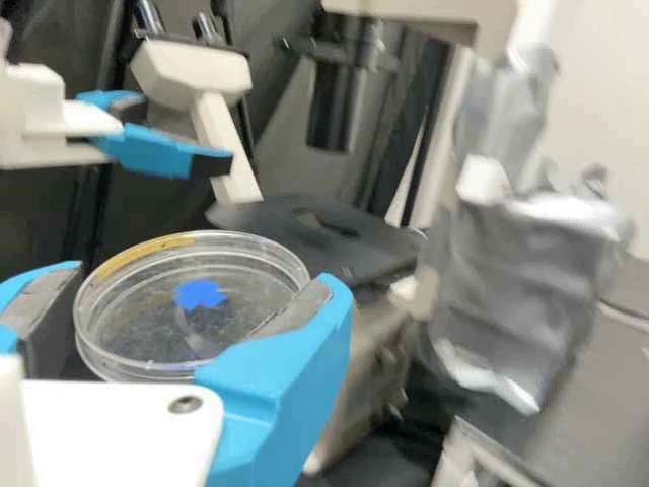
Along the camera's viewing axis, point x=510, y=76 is 26 centimetres out.
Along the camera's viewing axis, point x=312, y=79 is 38 centimetres out.
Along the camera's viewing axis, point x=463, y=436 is 25 centimetres out.
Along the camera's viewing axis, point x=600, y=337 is 38 centimetres out.
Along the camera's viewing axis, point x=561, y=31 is 27 centimetres out.
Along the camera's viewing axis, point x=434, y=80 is 114 centimetres out.
